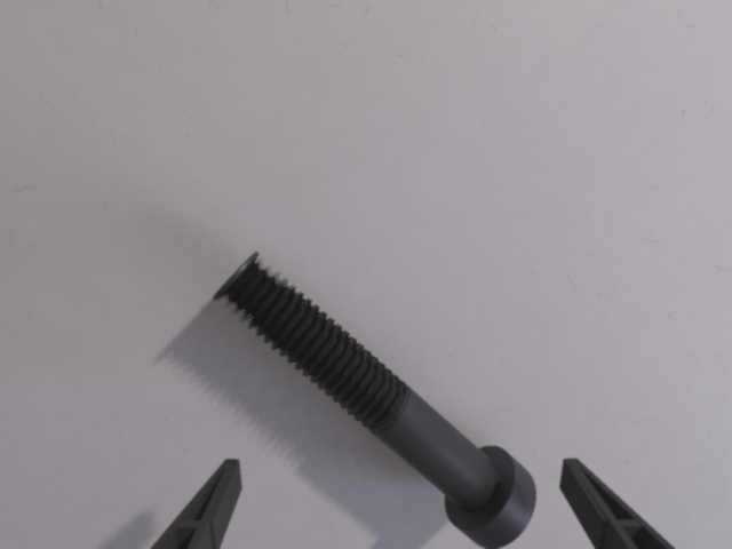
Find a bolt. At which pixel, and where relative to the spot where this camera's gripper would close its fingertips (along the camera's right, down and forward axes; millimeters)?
(388, 408), offset (-3, -17, 5)

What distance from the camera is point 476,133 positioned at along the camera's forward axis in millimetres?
130

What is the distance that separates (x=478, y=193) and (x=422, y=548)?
5.76 inches

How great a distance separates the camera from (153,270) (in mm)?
143

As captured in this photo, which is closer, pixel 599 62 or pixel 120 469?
pixel 599 62

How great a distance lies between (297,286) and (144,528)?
0.126 m

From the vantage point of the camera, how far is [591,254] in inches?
5.52

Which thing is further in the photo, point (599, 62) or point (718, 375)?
point (718, 375)

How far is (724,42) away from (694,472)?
0.152 metres

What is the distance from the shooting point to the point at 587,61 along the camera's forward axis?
0.406 feet

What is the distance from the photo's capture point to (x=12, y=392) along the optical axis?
157 mm

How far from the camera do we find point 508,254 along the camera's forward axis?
5.53 inches

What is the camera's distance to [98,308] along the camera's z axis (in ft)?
0.484

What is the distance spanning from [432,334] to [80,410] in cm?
13.5

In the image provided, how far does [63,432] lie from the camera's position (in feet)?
0.532

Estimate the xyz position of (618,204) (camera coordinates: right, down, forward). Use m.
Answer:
(0.081, -0.022, 0.135)

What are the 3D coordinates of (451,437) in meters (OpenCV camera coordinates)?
(0.028, 0.053, 0.137)
